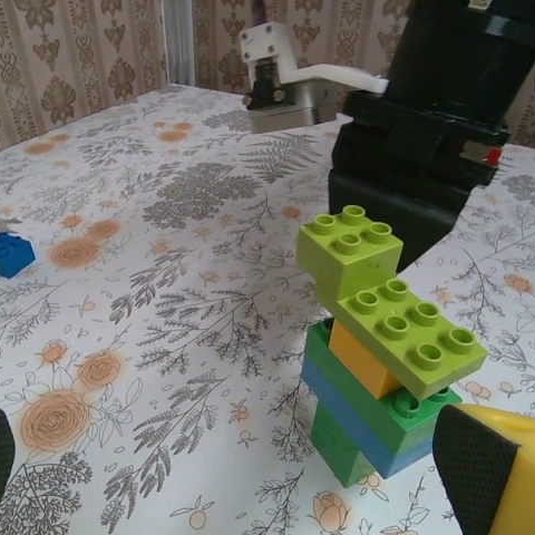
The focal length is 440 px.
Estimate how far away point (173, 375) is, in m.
0.282
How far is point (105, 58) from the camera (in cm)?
72.9
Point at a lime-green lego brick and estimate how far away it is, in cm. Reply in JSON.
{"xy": [428, 351], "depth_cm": 15.6}
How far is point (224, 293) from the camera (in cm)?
34.4
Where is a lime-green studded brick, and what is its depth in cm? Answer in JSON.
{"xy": [349, 251], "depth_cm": 16.9}
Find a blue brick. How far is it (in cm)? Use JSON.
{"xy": [5, 255], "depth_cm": 35.9}
